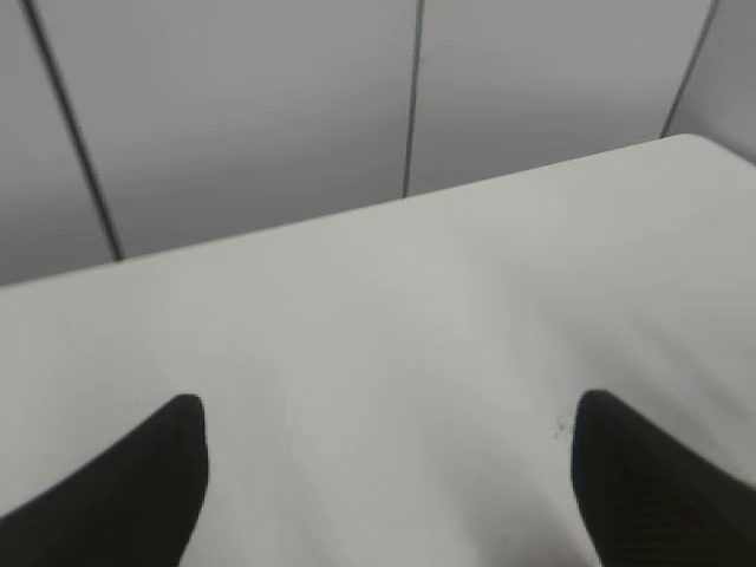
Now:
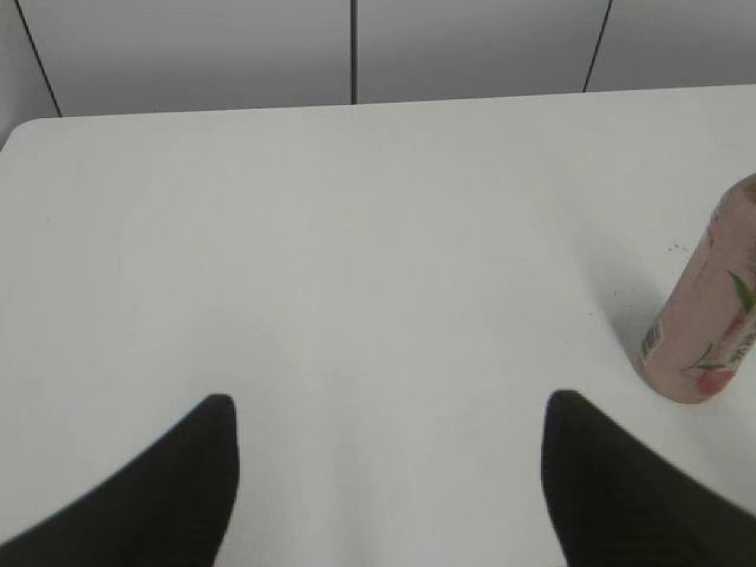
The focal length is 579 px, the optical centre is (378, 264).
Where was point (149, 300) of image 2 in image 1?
out of view
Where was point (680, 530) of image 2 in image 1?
on the gripper
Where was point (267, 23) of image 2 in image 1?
out of view
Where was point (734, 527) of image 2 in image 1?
on the gripper
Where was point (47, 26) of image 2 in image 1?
out of view
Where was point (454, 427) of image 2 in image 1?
out of view
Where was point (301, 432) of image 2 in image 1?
out of view
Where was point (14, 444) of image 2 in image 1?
out of view
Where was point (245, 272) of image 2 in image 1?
out of view
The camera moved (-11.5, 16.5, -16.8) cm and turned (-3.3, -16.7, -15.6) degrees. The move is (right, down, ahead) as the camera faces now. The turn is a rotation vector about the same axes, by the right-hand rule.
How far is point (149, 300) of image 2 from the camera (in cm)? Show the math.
In image 1: out of view, so can't triangulate
Depth by eye ≈ 42.5 cm
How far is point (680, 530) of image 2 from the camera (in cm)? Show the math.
In image 1: it moves with the camera, so can't triangulate
Depth by eye ≈ 7.2 cm
